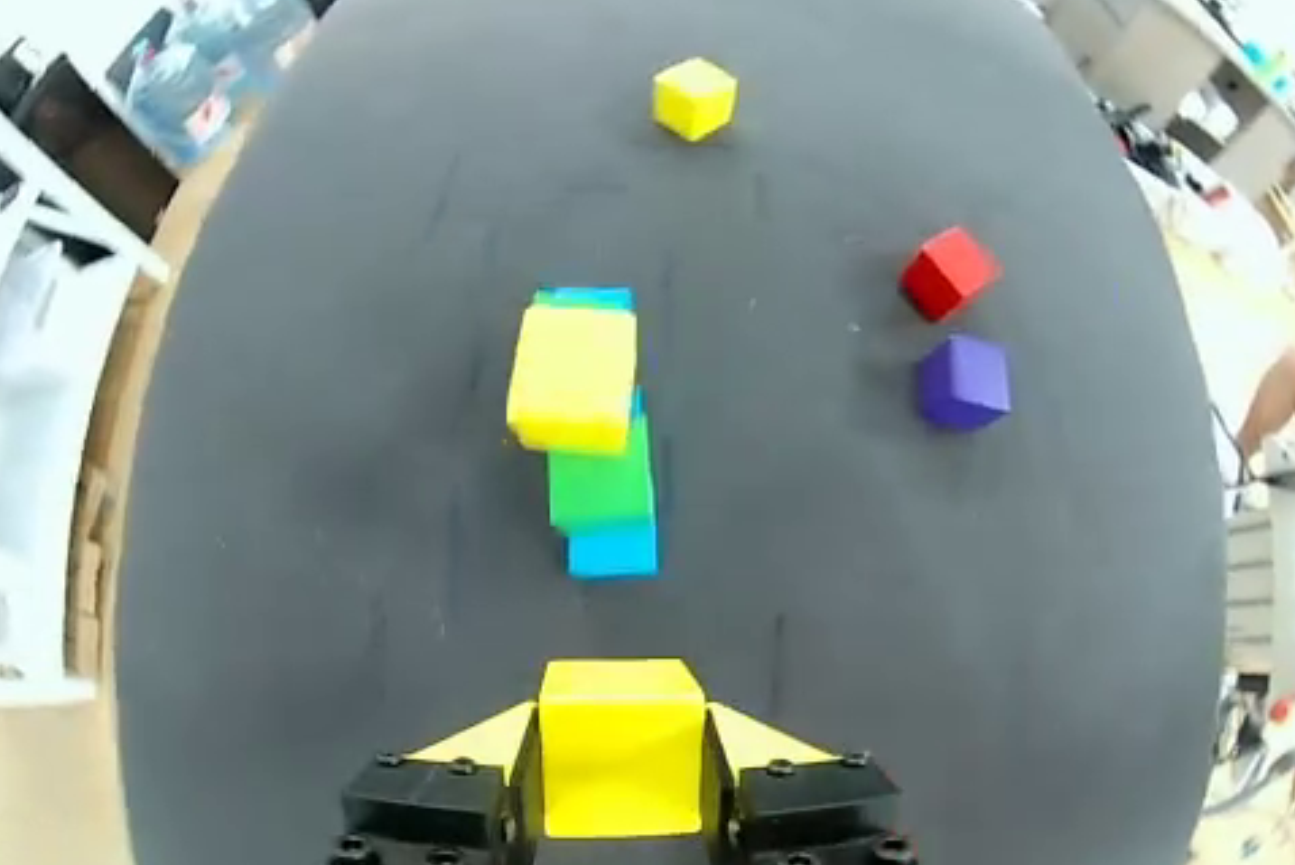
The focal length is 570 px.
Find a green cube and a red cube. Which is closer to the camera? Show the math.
Green cube: pixel (597, 489), depth ≈ 16.7 cm
Red cube: pixel (952, 267), depth ≈ 21.0 cm
Comparison: 16.7 < 21.0
Closer to the camera: green cube
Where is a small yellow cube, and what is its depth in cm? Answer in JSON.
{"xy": [621, 719], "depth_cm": 10.0}
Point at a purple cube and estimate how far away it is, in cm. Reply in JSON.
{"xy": [963, 375], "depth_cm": 20.1}
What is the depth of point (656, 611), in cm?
21.8
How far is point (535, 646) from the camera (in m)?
0.217
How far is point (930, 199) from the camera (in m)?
0.253
